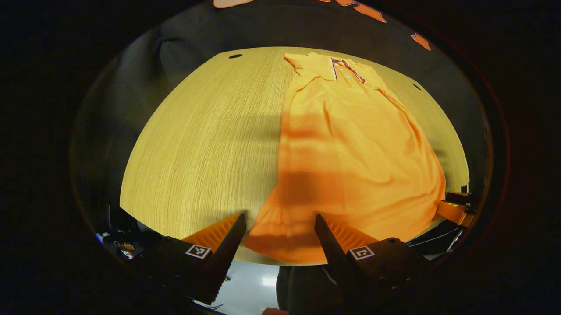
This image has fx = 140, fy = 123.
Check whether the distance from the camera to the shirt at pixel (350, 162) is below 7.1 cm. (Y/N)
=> N
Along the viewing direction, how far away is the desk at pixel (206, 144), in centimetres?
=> I'd say 18.8 cm.
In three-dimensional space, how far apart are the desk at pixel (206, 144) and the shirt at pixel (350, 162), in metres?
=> They're about 0.208 m apart.
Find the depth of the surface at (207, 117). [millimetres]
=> 216 mm.
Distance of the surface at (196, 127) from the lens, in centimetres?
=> About 20.7 cm.
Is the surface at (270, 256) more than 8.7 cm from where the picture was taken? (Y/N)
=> Y
